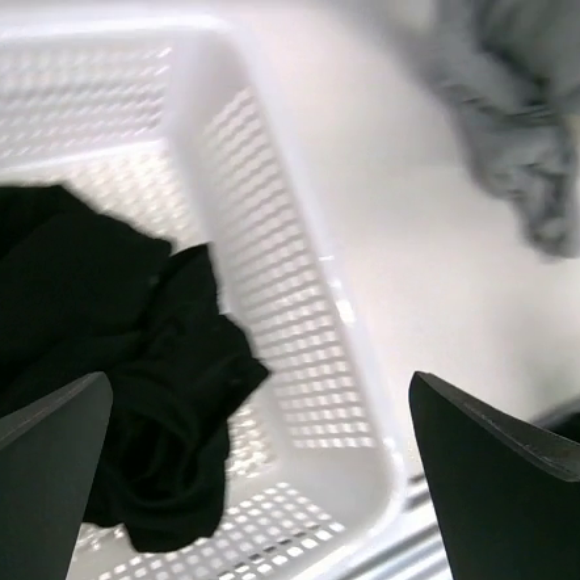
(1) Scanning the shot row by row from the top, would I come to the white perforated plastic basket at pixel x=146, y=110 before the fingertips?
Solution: Yes
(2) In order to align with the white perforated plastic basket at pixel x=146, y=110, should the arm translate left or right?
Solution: Left
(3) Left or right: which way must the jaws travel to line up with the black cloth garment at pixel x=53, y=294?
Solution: Left
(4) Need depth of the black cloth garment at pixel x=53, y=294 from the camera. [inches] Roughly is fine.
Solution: 11 inches
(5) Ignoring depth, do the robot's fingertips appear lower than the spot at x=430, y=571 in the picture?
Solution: No
